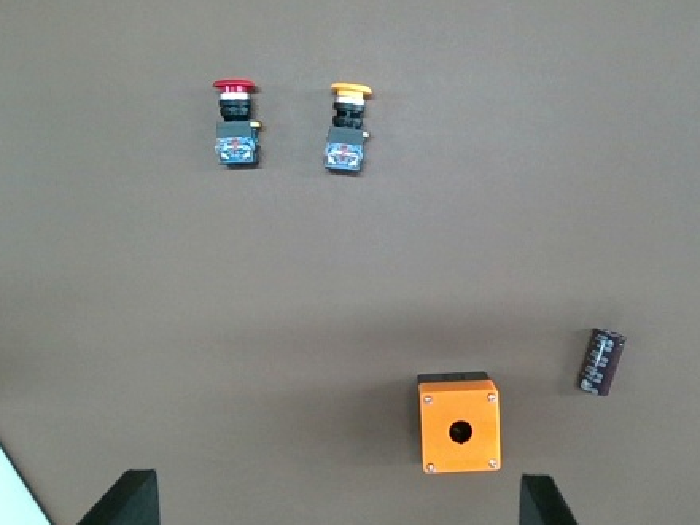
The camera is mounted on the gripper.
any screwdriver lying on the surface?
No, none in view.
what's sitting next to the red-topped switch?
The yellow-topped switch.
Depth reading at pixel (433, 178) (mm)? No need to be exact. Digits only.
605
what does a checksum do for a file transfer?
It lets the receiver check whether the data was changed or corrupted on the way.
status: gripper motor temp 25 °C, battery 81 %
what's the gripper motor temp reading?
25 °C
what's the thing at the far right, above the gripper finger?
It's a dark cylindrical part with pale printing on it, probably a capacitor.
